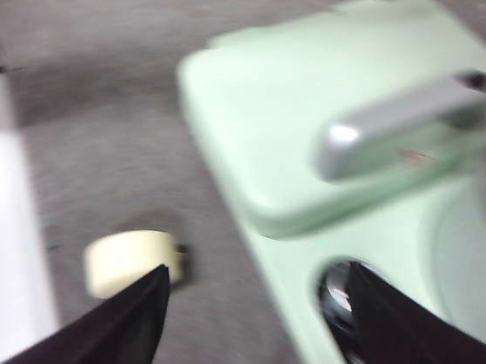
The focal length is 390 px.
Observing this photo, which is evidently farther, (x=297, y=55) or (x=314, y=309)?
(x=297, y=55)

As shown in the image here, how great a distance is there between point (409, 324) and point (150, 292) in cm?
6.3

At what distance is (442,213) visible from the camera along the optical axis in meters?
0.25

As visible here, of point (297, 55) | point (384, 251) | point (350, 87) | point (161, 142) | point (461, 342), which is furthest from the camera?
point (161, 142)

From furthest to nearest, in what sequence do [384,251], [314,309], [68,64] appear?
[68,64]
[384,251]
[314,309]

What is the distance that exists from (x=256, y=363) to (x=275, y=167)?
13.8cm

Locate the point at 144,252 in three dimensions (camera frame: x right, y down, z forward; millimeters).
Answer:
(-70, 51, 284)

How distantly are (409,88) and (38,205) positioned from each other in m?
0.32

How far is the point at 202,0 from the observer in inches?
19.77

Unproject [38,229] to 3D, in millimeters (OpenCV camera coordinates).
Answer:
(-168, 39, 331)

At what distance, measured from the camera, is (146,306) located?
101mm

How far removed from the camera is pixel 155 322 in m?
0.11

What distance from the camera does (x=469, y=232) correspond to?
0.667ft

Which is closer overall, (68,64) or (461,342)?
(461,342)

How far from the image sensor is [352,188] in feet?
0.83

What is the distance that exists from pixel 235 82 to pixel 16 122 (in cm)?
23.3

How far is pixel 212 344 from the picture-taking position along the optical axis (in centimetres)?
28.3

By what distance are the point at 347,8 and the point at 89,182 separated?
283mm

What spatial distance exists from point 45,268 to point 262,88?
0.22m

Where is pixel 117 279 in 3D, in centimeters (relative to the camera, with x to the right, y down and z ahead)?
(-8.7, 6.8, 27.6)

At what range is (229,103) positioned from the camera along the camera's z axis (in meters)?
0.29

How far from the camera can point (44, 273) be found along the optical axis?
12.25 inches

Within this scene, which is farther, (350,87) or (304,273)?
(350,87)
